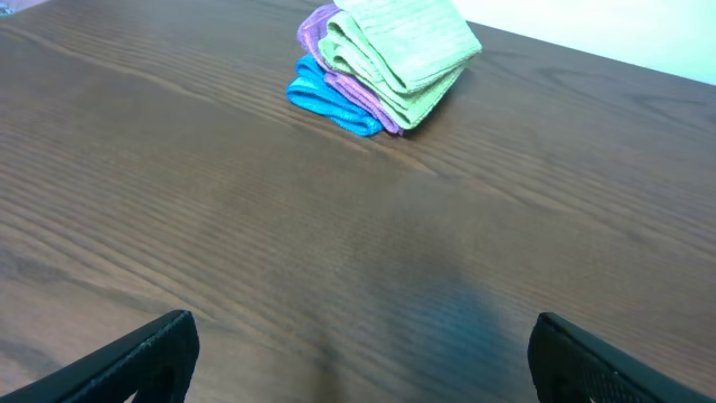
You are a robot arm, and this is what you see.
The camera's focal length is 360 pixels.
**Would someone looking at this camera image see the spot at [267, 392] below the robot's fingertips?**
yes

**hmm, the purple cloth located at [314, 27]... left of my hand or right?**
left

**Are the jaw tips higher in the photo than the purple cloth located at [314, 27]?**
no

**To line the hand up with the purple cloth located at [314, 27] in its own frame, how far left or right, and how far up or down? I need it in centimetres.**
left by 3.9; up by 7.1

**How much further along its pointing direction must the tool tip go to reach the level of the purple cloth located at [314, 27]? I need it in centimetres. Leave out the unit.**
27.7

